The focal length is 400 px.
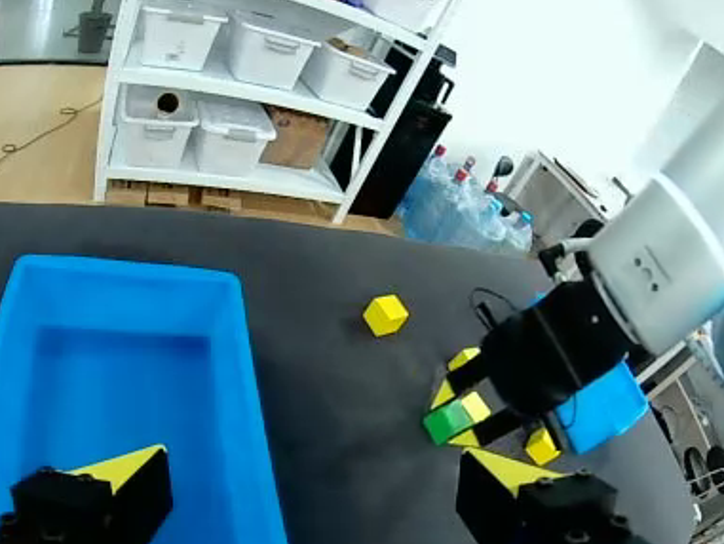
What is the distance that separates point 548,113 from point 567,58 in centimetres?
45.3

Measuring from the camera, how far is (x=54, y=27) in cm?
173.8

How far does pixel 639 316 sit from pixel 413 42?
1.490m

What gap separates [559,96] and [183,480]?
3062mm

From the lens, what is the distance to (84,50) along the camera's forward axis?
1993 millimetres

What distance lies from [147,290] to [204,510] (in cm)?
16.2

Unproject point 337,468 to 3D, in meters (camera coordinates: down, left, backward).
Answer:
(0.155, 0.017, -0.289)

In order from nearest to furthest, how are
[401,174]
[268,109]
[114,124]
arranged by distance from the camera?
[114,124]
[268,109]
[401,174]

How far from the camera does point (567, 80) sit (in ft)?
7.765

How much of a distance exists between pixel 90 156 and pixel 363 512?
1846 mm

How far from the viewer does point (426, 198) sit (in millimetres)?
1998

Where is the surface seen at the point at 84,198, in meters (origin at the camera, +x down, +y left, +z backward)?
(-0.315, 1.071, -1.280)

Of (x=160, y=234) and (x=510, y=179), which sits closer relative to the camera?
(x=160, y=234)

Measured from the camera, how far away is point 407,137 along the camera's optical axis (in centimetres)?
180.0

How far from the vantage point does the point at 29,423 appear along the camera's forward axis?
0.187 metres

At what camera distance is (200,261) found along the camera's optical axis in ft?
1.229

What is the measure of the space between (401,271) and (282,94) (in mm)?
1092

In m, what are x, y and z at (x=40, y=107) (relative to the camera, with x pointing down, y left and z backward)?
(-0.965, 1.697, -1.526)

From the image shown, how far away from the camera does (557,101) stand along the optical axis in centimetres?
247.1

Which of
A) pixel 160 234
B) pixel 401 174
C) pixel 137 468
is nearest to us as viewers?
pixel 137 468

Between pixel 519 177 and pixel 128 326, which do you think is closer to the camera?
pixel 128 326

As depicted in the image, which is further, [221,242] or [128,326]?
[221,242]

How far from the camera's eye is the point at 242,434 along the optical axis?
0.728 feet
